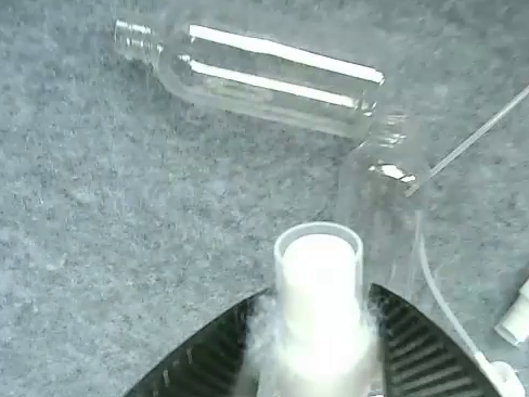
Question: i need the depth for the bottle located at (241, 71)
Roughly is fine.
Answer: 9 in

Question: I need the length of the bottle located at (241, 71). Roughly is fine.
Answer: 5 in

